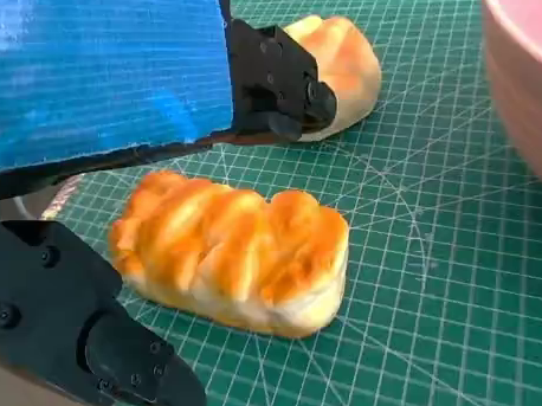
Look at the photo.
the braided loaf physical width	5.9 cm
the braided loaf actual length	10.9 cm
the braided loaf distance to camera	18.8 cm
